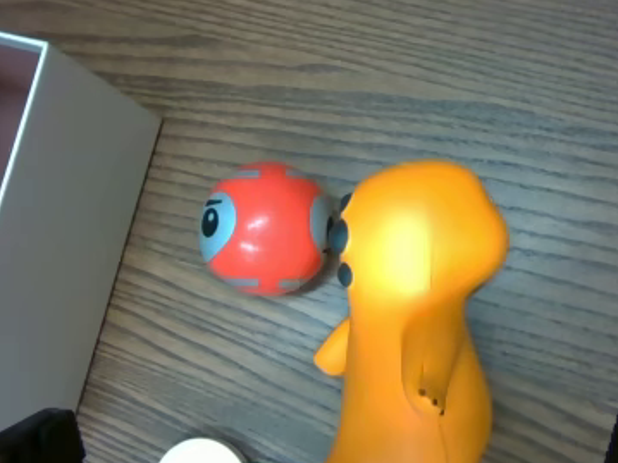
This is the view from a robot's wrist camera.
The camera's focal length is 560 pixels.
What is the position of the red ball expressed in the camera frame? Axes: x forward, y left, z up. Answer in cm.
(22.6, 2.8, 1.2)
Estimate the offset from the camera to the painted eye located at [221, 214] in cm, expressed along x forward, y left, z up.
(22.8, 4.7, 1.0)
